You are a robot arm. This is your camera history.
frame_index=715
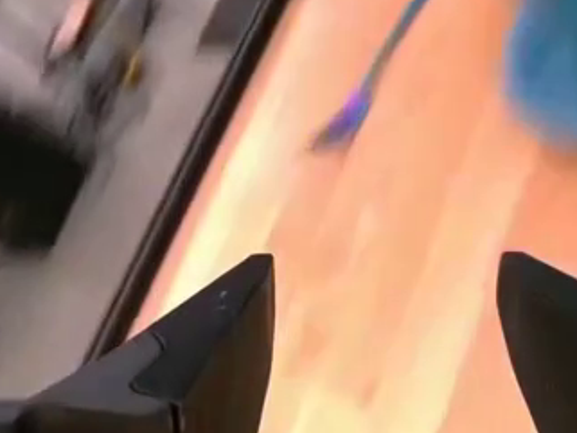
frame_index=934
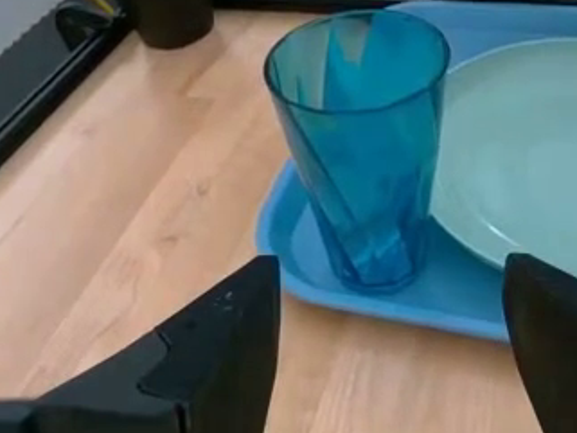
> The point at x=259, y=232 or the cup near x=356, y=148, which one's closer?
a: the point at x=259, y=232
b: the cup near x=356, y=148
b
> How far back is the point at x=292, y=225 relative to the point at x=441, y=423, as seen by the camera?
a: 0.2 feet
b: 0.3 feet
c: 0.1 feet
b
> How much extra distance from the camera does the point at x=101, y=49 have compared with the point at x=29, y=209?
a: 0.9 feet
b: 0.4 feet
b
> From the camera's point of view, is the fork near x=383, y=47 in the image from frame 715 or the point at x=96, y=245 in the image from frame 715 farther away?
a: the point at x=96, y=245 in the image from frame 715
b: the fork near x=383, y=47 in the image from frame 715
a
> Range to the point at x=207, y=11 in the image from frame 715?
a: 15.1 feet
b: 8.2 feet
b
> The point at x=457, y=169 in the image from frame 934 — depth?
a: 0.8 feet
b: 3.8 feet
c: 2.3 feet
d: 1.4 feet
d
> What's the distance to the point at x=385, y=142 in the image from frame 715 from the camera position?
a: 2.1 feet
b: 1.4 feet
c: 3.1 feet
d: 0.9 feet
b
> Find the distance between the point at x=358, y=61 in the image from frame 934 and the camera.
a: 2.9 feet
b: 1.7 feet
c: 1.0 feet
c
